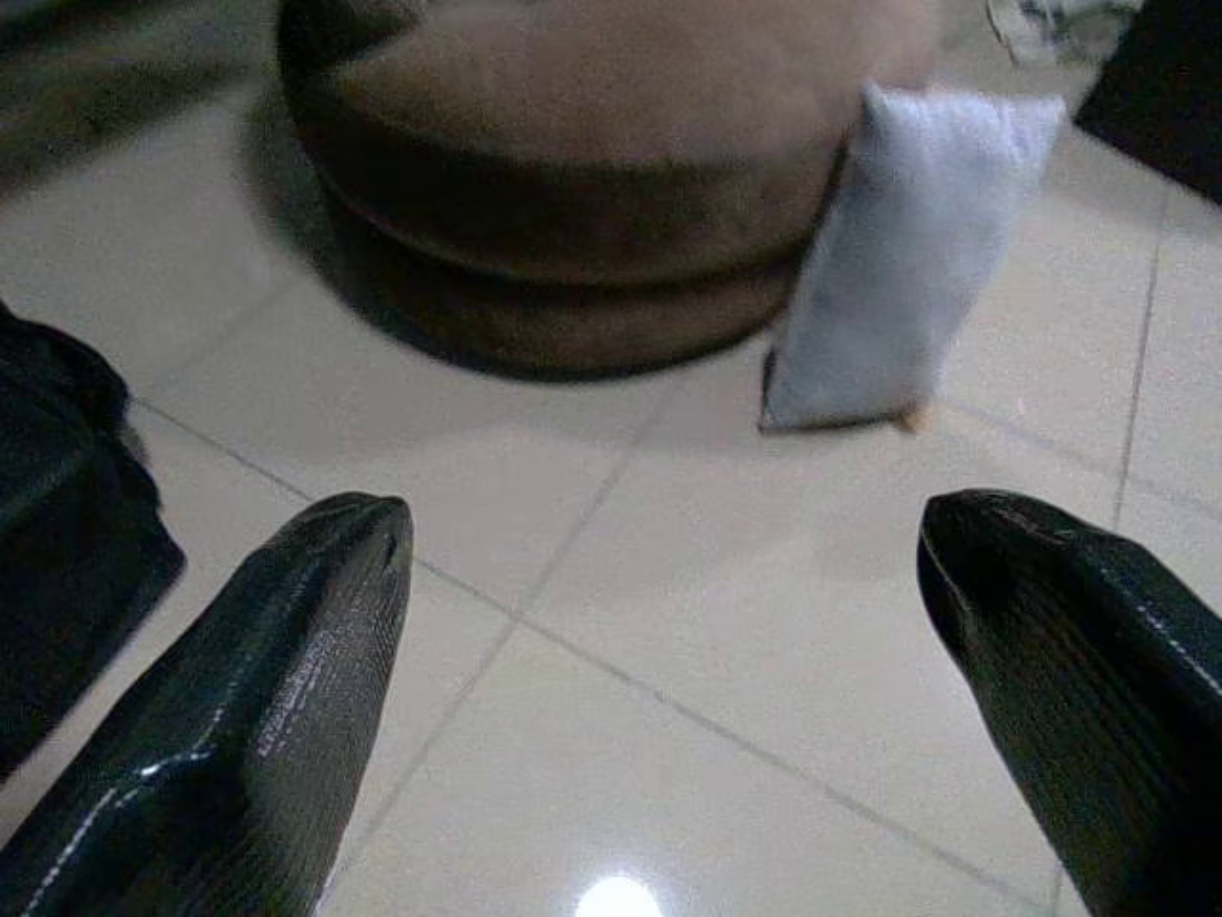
Operator: What is the length of the grey pillow at its widest or tallest, whichever is longer, in centimetres? Roughly is fine. Number only.
Robot: 39
Operator: teleop here, will the grey pillow fit between the pads at 40cm open? (yes/no)
Robot: Yes
Operator: Please tell me the depth of the grey pillow as seen from the camera. Give it in centimetres. Roughly is fine. Number only.
Robot: 84
